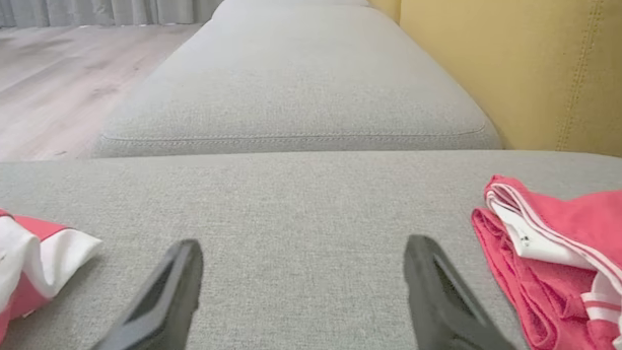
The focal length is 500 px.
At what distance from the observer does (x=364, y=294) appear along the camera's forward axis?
267 millimetres

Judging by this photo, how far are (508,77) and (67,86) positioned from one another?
6.383 feet

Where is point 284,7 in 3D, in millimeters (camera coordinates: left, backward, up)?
(75, -1447, 468)

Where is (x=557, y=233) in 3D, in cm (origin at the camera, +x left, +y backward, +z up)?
(-14.1, -28.7, -3.4)

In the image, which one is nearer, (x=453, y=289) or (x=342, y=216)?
(x=453, y=289)

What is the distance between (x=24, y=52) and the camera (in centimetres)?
278.3

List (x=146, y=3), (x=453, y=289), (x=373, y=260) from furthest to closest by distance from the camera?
(x=146, y=3) → (x=373, y=260) → (x=453, y=289)

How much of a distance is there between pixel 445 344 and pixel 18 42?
11.817ft

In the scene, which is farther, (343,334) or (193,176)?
(193,176)

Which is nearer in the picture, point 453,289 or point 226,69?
point 453,289

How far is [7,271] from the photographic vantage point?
22.2 centimetres

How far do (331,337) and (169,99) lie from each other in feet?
1.744

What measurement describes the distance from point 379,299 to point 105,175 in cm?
27.0

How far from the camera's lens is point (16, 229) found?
0.768 feet

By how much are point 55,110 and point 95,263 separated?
5.820 feet

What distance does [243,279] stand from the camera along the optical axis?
0.276 meters

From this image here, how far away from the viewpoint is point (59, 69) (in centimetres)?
240.9

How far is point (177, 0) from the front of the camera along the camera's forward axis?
3.535 metres

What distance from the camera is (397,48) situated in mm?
960

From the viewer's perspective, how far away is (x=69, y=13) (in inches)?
140.32

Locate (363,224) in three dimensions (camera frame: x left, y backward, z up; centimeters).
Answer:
(-3.5, -33.3, -3.3)

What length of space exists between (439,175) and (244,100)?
1.137ft

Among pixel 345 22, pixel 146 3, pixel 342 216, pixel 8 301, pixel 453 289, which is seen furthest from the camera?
pixel 146 3
